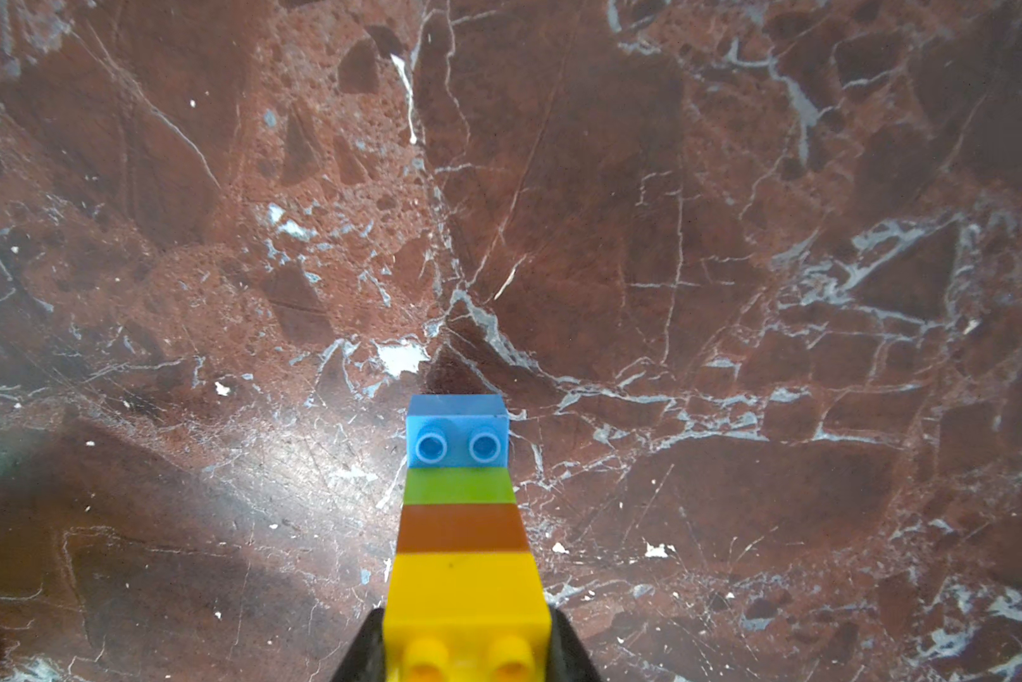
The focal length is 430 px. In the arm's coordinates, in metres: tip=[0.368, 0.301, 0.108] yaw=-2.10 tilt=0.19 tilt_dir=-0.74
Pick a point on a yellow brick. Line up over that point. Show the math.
Yellow brick: at (466, 615)
Spot straight below the gripper: (466, 626)
Offset right in the picture: about -0.001 m
Offset up in the picture: about 0.013 m
Picture right, in the arm's axes = (cos(yaw), sin(yaw)) = (cos(-2.10), sin(-2.10)) = (-0.505, -0.863)
Picture up, in the arm's axes = (-sin(yaw), cos(yaw)) = (0.863, -0.505)
Move = offset right * picture right + offset up * picture up = -0.001 * (-0.505, -0.863) + 0.013 * (0.863, -0.505) = (0.012, -0.006) m
Goal = tip + move = (0.368, 0.301) + (0.012, -0.006) = (0.380, 0.295) m
Length of the move = sqrt(0.012^2 + (-0.006)^2) = 0.013 m
Lined up to begin with (within 0.02 m)? 0.013 < 0.02, so yes
